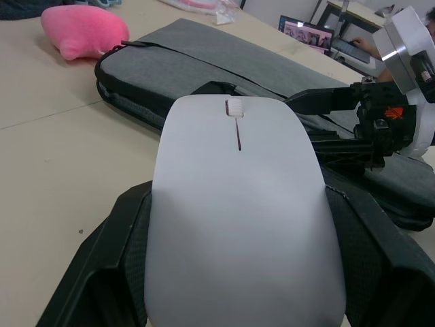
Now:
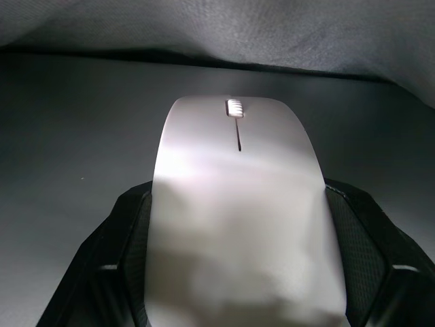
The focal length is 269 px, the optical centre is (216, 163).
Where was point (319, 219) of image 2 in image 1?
moved
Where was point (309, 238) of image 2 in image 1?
moved
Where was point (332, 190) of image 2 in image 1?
on the gripper
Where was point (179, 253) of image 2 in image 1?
moved
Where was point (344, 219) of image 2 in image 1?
on the gripper
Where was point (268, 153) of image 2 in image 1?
moved
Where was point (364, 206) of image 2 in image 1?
on the gripper
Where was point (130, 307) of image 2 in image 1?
on the gripper
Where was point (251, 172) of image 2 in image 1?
moved
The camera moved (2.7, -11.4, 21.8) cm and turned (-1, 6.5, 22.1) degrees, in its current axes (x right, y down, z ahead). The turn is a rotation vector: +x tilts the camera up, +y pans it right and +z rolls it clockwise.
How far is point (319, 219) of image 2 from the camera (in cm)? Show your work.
Match in image 1: it moved, so can't triangulate
Depth: about 7.7 cm
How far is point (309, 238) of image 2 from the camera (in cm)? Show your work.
Match in image 1: it moved, so can't triangulate
Depth: about 7.4 cm
